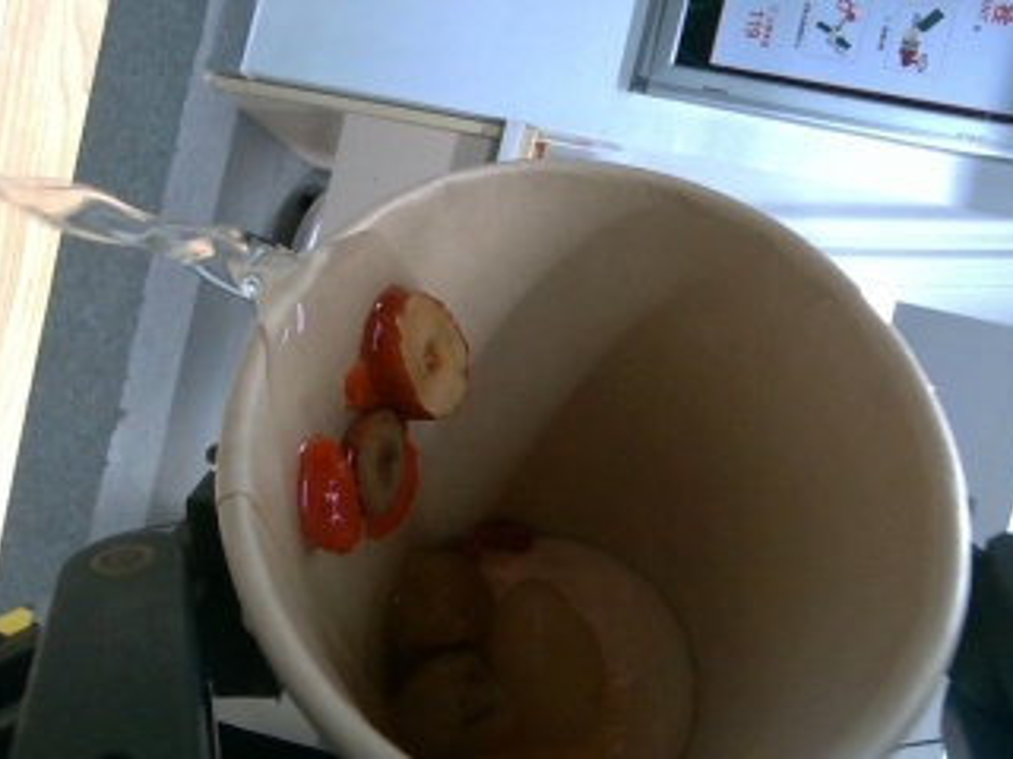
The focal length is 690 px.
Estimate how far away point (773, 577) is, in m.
0.100
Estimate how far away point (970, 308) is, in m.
1.687
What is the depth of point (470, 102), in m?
1.422
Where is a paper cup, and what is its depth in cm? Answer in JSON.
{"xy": [698, 425], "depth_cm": 11.9}
